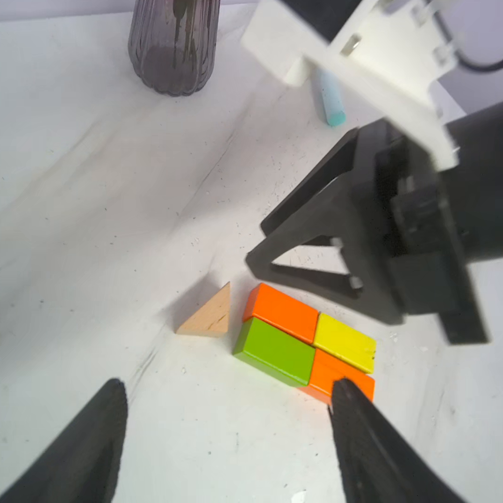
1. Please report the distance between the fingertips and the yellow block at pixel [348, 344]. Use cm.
Estimated at 22.2 centimeters.
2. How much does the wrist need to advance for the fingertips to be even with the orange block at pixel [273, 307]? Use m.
Something like 0.153 meters.
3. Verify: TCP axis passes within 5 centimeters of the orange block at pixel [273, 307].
No
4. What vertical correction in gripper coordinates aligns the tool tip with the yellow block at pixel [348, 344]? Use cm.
Shift 13.5 centimeters down.
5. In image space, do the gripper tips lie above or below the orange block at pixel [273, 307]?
The gripper tips appear below the orange block at pixel [273, 307] in the picture.
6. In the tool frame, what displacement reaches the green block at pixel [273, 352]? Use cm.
You'd move 3.3 centimeters right, 12.2 centimeters down and 12.4 centimeters forward.
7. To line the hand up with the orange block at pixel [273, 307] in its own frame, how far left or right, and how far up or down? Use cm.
You'd move 3.6 centimeters right and 10.3 centimeters down.
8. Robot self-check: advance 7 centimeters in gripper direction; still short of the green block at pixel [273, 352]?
Yes
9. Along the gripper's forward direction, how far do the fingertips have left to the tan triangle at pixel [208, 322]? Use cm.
About 13.1 centimeters.
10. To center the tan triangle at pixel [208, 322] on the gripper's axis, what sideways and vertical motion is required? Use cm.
It's 2.0 centimeters left and 9.9 centimeters down.
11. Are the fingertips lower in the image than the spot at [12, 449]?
No.
